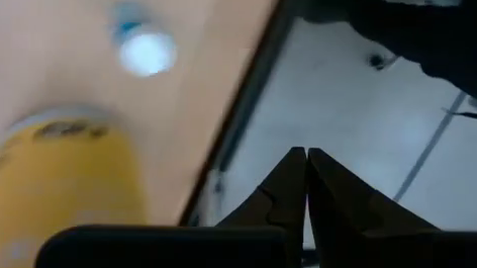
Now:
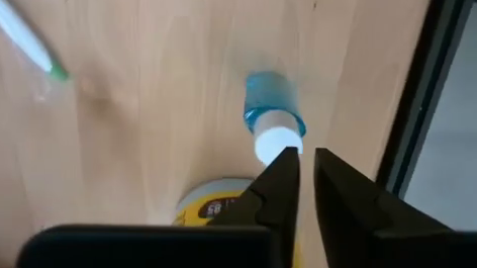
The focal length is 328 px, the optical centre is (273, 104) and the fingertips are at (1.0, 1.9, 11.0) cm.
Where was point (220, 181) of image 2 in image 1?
[66, 108]
